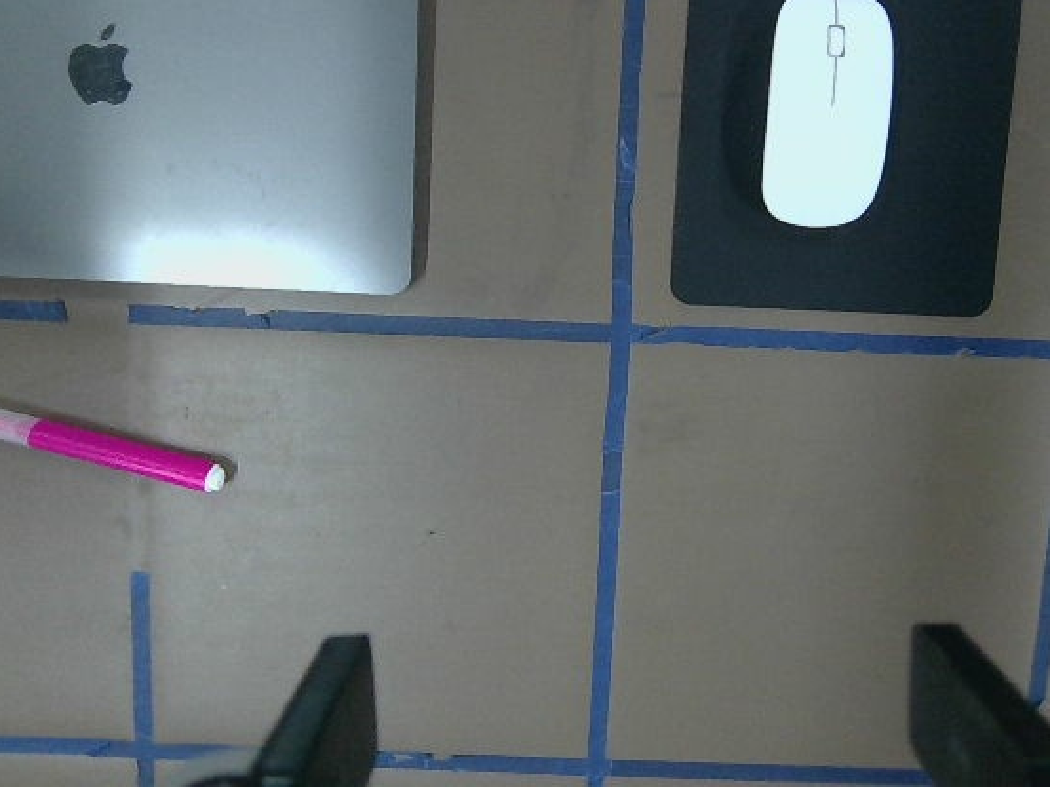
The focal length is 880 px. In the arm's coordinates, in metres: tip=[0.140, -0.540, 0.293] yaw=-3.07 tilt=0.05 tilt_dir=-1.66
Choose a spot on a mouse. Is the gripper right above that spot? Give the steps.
Mouse: pixel (828, 107)
Going straight down, the gripper lands at: (591, 406)
Gap right in the image ≈ 0.114 m
Gap up in the image ≈ 0.144 m
Image right, in the arm's axes = (cos(yaw), sin(yaw)) = (cos(-3.07), sin(-3.07)) = (-0.997, -0.072)
Image up, in the arm's axes = (-sin(yaw), cos(yaw)) = (0.072, -0.997)
Move = gap right × image right + gap up × image up = 0.114 × (-0.997, -0.072) + 0.144 × (0.072, -0.997) = (-0.103, -0.152) m
Target = tip + move = (0.140, -0.540) + (-0.103, -0.152) = (0.037, -0.692) m
Length of the move = √((-0.103)² + (-0.152)²) = 0.184 m
Lined up (within 0.02 m)? 0.184 ≥ 0.02, so no
